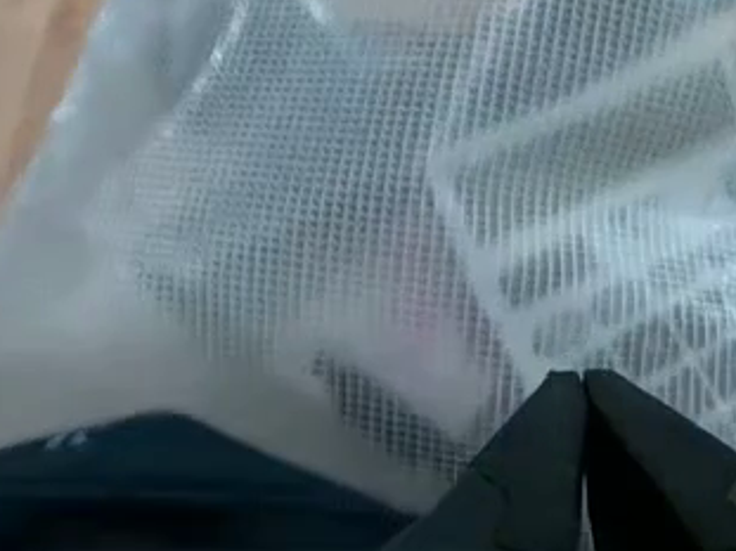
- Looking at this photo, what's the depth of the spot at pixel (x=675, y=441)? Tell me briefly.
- 7.4 centimeters.
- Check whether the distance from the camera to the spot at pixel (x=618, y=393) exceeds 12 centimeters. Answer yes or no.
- No
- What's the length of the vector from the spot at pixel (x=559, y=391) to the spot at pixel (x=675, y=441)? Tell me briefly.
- approx 1.9 centimeters
